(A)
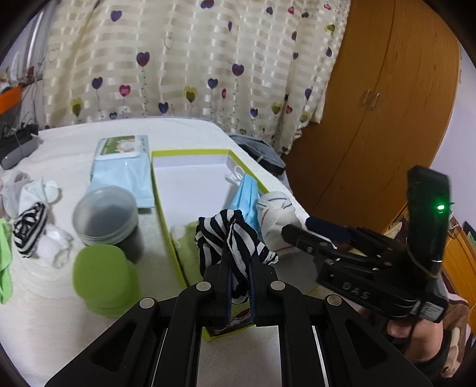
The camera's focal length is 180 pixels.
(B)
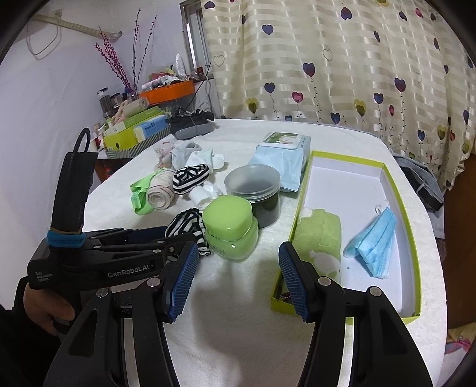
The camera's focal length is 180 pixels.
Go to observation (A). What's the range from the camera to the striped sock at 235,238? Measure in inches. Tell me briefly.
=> About 4.5 inches from the camera.
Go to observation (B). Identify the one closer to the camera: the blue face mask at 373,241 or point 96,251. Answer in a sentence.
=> Point 96,251 is closer to the camera.
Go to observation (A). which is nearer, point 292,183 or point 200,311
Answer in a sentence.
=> It looks like point 200,311 is nearer.
